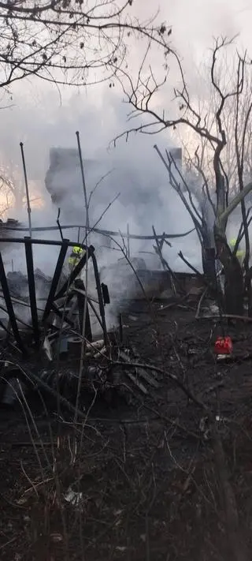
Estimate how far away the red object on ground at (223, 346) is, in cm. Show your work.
Edges: (225, 336), (224, 355)
True size ≈ 18.8 cm
Apparent size = √((225 - 224)² + (355 - 336)²) = 19 px
Focal length ≈ 560 px
Depth = focal length × true size / apparent size = 560 × 18.8 / 19 = 554.1 cm
